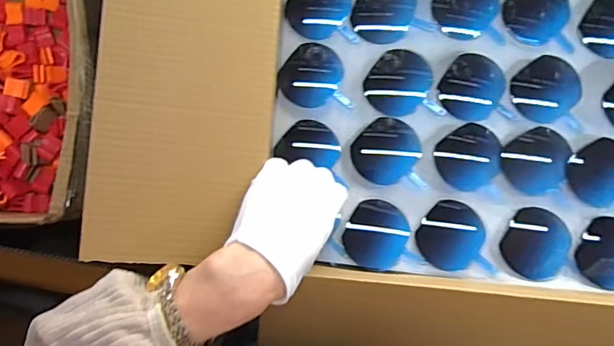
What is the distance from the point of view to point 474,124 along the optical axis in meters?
0.459

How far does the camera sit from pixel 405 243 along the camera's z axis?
447 mm

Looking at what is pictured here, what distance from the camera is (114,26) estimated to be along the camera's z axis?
341 millimetres

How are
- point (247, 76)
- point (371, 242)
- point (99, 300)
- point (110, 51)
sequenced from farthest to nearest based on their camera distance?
1. point (371, 242)
2. point (247, 76)
3. point (110, 51)
4. point (99, 300)

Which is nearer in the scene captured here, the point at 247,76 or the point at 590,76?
the point at 247,76

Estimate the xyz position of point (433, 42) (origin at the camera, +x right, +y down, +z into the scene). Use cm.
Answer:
(11.7, -12.5, 45.3)

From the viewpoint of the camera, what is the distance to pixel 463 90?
543 millimetres

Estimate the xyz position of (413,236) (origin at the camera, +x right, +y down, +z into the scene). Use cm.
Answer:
(9.5, 5.8, 44.7)

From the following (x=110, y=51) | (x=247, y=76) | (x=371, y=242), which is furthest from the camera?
(x=371, y=242)

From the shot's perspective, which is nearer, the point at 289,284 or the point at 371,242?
the point at 289,284

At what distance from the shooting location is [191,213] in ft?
1.274

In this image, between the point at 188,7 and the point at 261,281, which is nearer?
the point at 261,281

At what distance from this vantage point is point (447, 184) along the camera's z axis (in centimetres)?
45.6

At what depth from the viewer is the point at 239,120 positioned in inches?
15.22

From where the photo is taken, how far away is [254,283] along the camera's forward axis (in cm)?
32.3

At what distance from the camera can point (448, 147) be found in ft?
1.499

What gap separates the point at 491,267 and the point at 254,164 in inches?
9.39

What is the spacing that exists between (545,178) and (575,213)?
0.040 m

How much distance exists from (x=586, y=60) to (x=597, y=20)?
0.134 ft

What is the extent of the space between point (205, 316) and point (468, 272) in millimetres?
257

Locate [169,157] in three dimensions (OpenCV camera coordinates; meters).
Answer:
(-0.119, -0.014, 0.378)

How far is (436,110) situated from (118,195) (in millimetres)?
300

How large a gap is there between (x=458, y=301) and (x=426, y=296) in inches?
1.35
